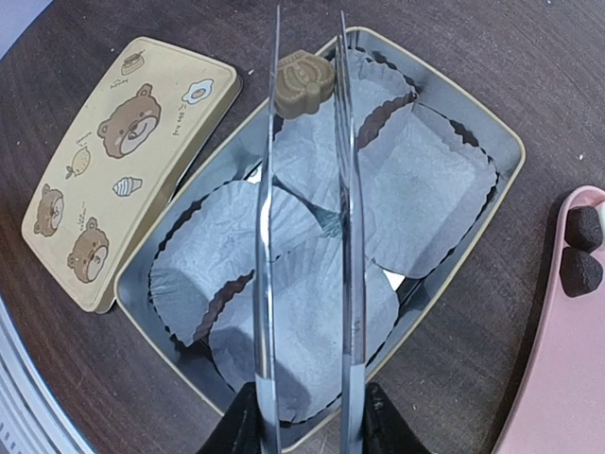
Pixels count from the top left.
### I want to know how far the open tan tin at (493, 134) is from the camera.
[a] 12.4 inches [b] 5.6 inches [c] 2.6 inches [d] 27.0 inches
b

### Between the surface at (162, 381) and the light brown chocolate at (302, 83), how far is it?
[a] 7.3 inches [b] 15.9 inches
a

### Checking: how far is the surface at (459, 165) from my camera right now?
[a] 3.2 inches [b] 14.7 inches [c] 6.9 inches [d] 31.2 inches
c

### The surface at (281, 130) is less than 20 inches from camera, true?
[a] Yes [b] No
a

